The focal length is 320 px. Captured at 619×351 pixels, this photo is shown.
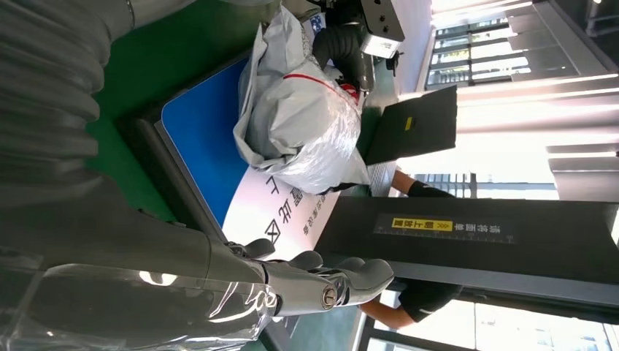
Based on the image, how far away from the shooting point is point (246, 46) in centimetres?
42.5
